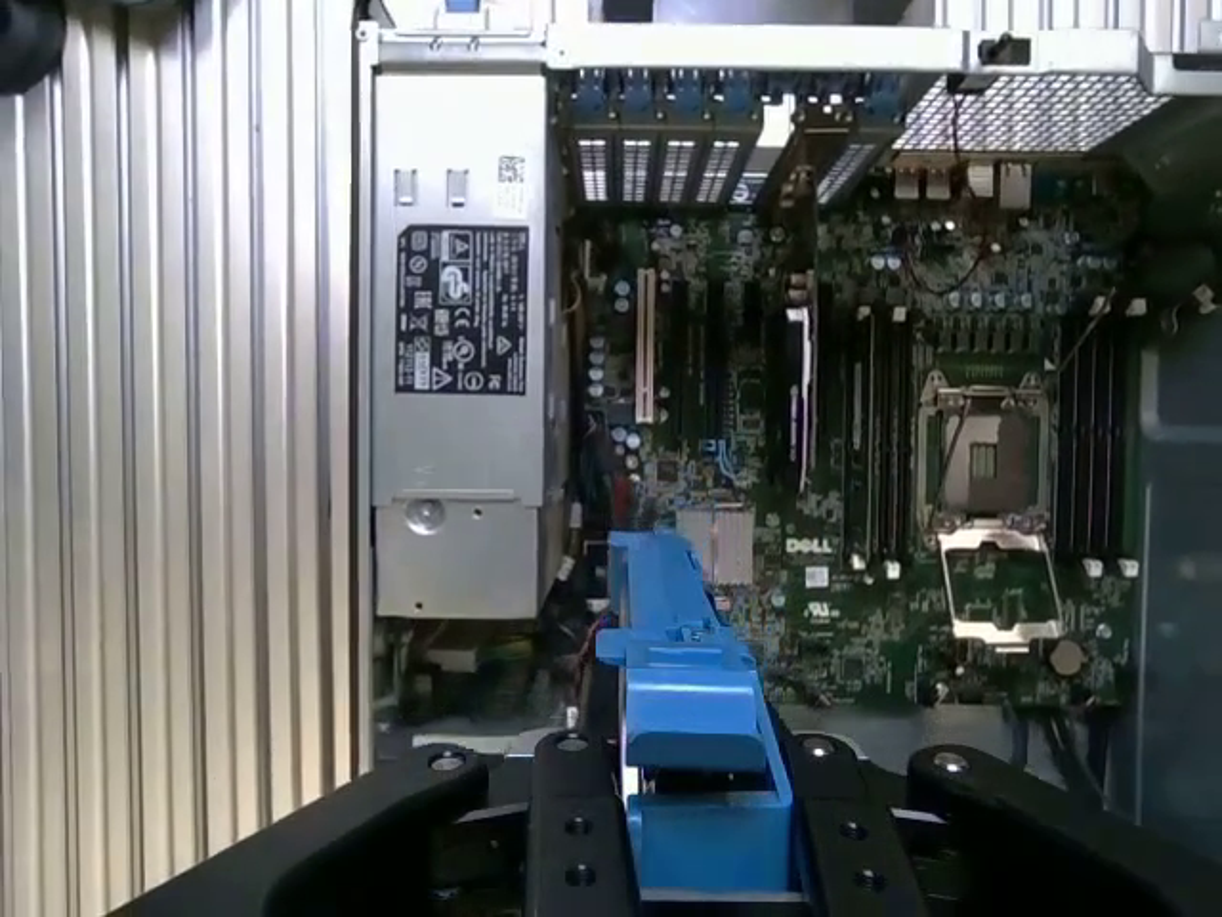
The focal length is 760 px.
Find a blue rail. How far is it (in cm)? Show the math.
Pixel: (697, 717)
Opposite edges: (625, 725), (762, 701)
Apparent span = sqrt((762 - 625)**2 + (725 - 701)**2) = 139 px
Physical span ~ 2.1 cm
Depth = focal length * physical span / apparent span = 760 * 2.1 / 139 = 11.5 cm
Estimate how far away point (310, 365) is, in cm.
46.7
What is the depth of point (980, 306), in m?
0.44
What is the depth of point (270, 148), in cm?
46.2
